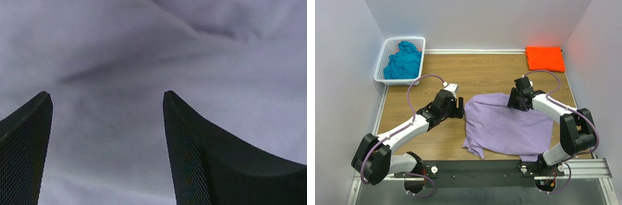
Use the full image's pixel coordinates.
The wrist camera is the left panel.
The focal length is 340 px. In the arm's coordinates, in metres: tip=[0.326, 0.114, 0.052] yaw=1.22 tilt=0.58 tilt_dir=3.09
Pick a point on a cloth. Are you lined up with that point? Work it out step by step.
Cloth: pixel (100, 19)
Spot straight below the gripper: (118, 76)
Error right in the image ≈ -0.005 m
Error up in the image ≈ 0.033 m
Image right, in the arm's axes = (cos(yaw), sin(yaw)) = (cos(1.22), sin(1.22)) = (0.344, 0.939)
Image up, in the arm's axes = (-sin(yaw), cos(yaw)) = (-0.939, 0.344)
Move = error right × image right + error up × image up = -0.005 × (0.344, 0.939) + 0.033 × (-0.939, 0.344) = (-0.033, 0.007) m
Target = tip + move = (0.326, 0.114) + (-0.033, 0.007) = (0.293, 0.121) m
Length of the move = √((-0.033)² + 0.007²) = 0.034 m
Lined up (within 0.02 m)? 0.034 ≥ 0.02, so no
